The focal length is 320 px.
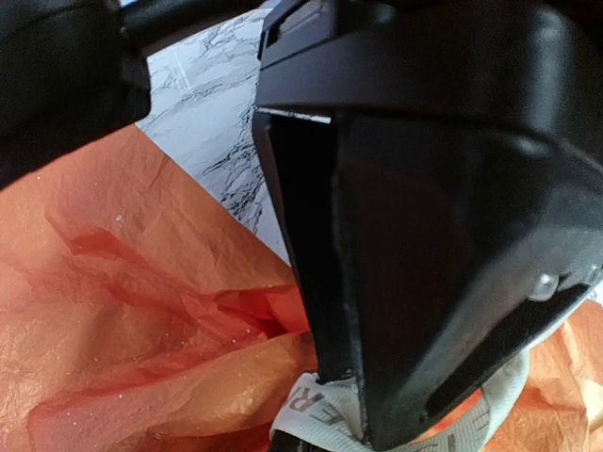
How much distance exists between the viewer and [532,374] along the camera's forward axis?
3.03 inches

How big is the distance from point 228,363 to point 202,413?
0.77 inches

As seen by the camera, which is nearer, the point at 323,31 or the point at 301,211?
the point at 323,31

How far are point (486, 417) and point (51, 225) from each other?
19.8cm

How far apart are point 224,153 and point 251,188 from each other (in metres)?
0.04

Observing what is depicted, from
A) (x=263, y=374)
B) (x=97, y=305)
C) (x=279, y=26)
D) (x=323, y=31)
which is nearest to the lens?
(x=323, y=31)

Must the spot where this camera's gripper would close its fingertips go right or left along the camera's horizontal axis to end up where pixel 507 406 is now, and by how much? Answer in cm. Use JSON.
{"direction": "right", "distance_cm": 5.7}

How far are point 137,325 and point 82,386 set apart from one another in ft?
0.13

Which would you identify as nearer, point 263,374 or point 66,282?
point 263,374

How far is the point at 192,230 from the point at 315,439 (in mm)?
79

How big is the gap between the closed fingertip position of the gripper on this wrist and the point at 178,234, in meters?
0.07

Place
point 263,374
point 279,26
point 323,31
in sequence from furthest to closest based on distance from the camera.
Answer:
point 263,374 → point 279,26 → point 323,31

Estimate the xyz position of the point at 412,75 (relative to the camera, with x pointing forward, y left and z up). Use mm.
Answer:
(29, -11, 16)

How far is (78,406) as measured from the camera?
0.305 feet

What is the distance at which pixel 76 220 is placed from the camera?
4.69 inches

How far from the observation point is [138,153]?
0.11 m

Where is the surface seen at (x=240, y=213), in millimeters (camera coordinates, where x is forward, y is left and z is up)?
(182, 39, 11)

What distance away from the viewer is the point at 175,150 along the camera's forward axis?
220mm

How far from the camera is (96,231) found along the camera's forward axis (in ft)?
0.38

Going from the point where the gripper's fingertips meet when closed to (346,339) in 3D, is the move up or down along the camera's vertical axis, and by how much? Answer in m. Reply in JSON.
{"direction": "up", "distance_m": 0.023}

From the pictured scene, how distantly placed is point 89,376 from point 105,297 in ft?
0.12

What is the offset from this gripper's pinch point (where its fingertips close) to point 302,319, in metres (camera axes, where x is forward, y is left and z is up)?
(0.019, 0.003, 0.022)

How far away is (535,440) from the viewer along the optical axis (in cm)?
7.0

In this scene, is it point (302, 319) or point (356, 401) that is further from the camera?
point (302, 319)

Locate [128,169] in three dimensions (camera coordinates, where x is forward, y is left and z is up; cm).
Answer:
(11.2, 7.1, 2.5)

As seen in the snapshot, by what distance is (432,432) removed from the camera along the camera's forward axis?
0.239 ft

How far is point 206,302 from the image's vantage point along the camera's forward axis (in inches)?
5.02
